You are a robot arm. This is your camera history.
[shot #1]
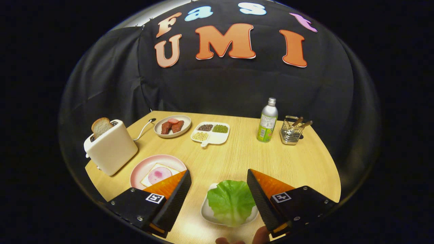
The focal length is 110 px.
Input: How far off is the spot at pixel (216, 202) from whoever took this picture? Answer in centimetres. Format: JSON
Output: {"answer_cm": 21.7}
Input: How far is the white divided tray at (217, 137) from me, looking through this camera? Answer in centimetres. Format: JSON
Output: {"answer_cm": 47.0}
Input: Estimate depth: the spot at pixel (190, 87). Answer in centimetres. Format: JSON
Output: {"answer_cm": 76.9}
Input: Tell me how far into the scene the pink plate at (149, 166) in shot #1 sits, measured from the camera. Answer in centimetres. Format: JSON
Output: {"answer_cm": 31.0}
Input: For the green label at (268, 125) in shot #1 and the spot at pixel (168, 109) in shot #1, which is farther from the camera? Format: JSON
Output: {"answer": "spot at pixel (168, 109) in shot #1"}
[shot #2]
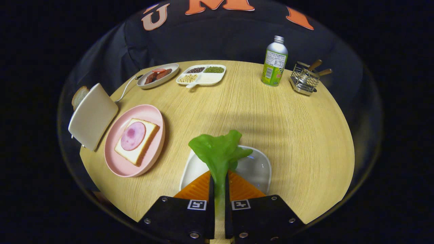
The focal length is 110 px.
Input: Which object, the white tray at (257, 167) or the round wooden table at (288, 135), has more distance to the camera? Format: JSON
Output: {"answer": "round wooden table"}
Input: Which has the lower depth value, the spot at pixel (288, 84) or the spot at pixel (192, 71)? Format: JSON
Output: {"answer": "spot at pixel (288, 84)"}
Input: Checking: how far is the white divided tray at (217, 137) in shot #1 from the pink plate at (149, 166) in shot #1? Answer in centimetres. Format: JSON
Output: {"answer_cm": 30.4}
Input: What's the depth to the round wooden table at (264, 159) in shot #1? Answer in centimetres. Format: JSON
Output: {"answer_cm": 35.5}
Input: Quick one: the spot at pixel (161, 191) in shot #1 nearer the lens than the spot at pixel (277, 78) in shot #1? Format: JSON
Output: {"answer": true}
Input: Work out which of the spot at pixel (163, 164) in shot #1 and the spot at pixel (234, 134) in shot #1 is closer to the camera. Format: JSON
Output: {"answer": "spot at pixel (163, 164) in shot #1"}
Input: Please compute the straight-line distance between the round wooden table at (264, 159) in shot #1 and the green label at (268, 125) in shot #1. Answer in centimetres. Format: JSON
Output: {"answer_cm": 14.6}
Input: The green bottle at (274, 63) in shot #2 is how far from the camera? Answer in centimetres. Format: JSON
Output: {"answer_cm": 22.9}
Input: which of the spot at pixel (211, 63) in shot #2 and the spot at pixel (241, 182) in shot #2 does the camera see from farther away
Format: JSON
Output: {"answer": "spot at pixel (211, 63) in shot #2"}
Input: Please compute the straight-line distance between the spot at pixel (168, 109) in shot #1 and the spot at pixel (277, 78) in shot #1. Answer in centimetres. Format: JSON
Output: {"answer_cm": 101.6}
